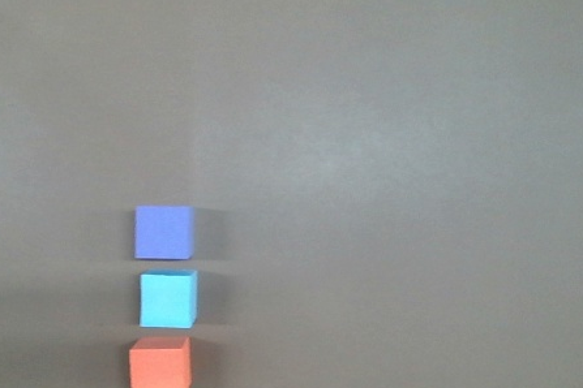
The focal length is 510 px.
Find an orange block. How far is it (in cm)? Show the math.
Location: (158, 360)
Edge pixels: (129, 367), (189, 367)
Size in pixels = 189 - 129 = 60 px
Real size ~ 7.0 cm
Depth = focal length * real size / size in pixels = 510 * 7.0 / 60 = 59.5 cm
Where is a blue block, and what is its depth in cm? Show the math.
Location: (167, 291)
Edge pixels: (168, 327), (169, 270)
Size in pixels = sqrt((169 - 168)**2 + (327 - 270)**2) = 57 px
Real size ~ 6.7 cm
Depth = focal length * real size / size in pixels = 510 * 6.7 / 57 = 59.9 cm
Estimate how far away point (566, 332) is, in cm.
61.1
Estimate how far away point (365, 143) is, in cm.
61.4
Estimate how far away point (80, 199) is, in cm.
64.4
